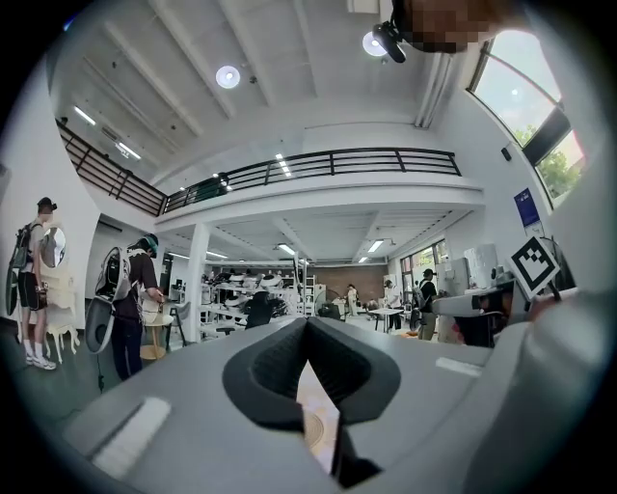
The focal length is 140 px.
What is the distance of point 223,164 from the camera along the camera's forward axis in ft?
17.454

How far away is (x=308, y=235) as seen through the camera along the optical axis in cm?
403.0

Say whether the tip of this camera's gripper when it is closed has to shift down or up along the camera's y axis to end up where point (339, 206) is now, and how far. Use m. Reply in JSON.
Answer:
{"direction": "up", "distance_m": 0.626}

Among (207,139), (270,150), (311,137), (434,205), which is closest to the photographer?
(434,205)

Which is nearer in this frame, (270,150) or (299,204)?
(299,204)

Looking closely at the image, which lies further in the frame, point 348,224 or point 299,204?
point 348,224

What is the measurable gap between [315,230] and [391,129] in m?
3.086

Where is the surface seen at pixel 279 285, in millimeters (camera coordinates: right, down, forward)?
(-468, 630, 2261)

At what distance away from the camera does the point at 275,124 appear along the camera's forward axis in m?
3.126

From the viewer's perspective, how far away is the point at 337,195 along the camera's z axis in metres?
2.052

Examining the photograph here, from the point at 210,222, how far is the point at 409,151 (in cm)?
415.3

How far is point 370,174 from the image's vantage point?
6.417 feet

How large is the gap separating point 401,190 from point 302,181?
1.515 metres

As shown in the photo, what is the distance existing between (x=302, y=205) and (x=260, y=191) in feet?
2.521

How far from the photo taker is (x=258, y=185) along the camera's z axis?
2680 millimetres

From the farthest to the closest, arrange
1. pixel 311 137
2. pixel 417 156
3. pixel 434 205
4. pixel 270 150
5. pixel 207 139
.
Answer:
pixel 270 150, pixel 207 139, pixel 311 137, pixel 417 156, pixel 434 205

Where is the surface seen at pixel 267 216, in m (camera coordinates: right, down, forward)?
(-0.688, -0.496, 2.377)

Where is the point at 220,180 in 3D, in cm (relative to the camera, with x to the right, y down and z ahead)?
(-208.7, -154.6, 297.5)

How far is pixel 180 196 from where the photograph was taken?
3.281 m

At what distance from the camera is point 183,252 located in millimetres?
5319

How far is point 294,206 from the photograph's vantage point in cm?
215.2

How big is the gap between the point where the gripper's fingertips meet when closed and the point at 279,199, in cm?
233.2

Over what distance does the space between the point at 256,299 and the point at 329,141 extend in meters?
3.367

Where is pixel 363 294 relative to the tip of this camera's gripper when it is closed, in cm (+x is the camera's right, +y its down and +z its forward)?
(223.4, 192.0, 537.8)

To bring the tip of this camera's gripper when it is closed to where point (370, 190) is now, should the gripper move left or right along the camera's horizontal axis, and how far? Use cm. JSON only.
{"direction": "right", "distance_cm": 90.9}

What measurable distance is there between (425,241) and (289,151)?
227.67 inches

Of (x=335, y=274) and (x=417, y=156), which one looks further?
(x=335, y=274)
